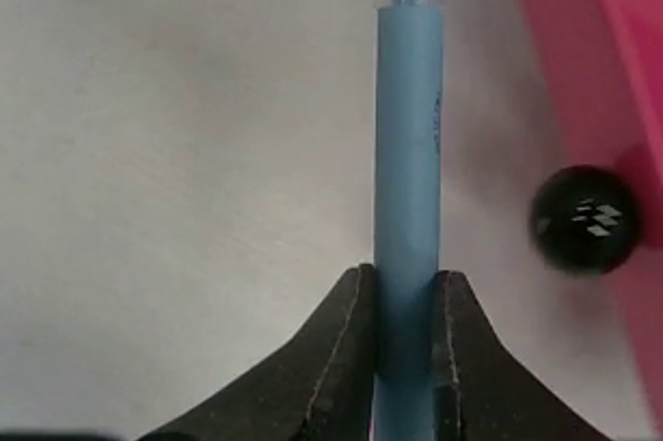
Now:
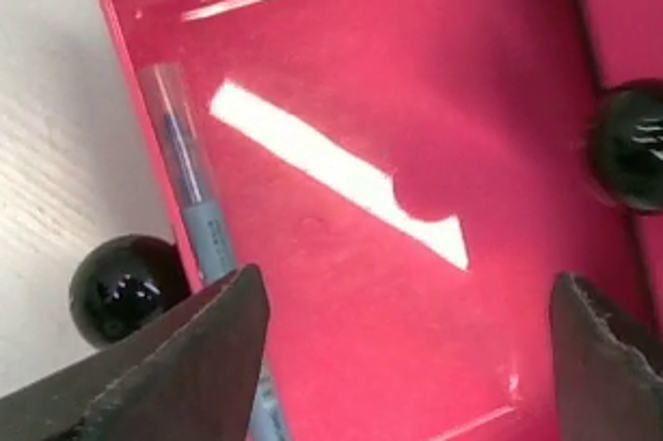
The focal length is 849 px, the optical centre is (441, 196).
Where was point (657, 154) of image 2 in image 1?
out of view
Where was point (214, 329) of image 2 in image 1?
on the gripper
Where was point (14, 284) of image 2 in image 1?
hidden
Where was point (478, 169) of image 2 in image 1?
out of view
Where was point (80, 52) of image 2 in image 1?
hidden
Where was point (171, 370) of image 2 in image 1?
on the gripper
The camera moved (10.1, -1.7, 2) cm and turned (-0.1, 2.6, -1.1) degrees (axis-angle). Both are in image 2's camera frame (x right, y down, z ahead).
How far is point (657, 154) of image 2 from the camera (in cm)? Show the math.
In image 1: out of view, so can't triangulate
Depth ≈ 18.0 cm
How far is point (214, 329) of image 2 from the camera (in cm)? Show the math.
In image 1: it moves with the camera, so can't triangulate
Depth ≈ 11.6 cm
